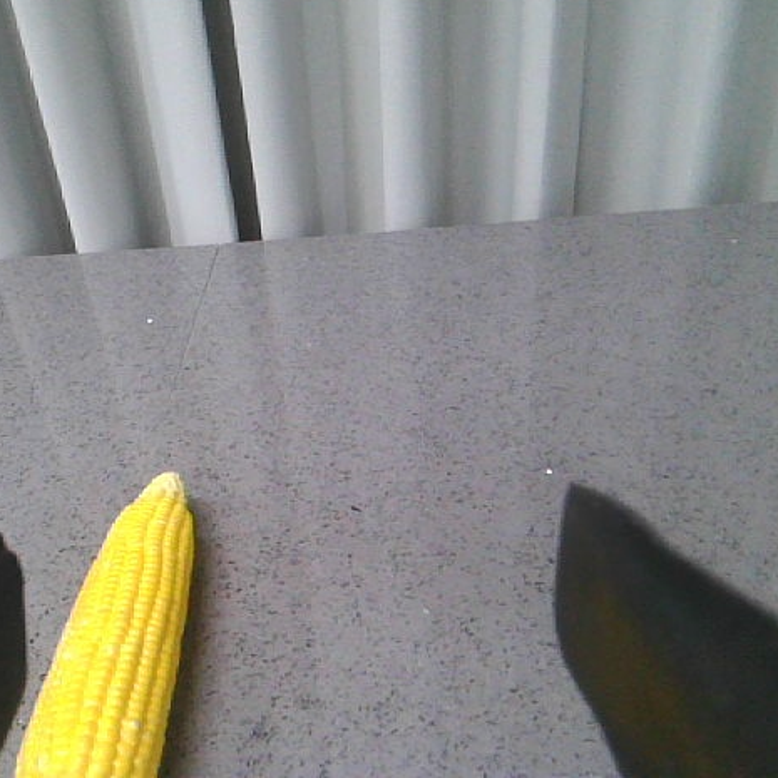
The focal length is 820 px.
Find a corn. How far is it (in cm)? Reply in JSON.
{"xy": [101, 715], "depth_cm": 29.8}
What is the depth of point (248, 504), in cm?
45.1
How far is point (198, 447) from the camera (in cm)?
50.0
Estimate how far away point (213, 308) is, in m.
0.652
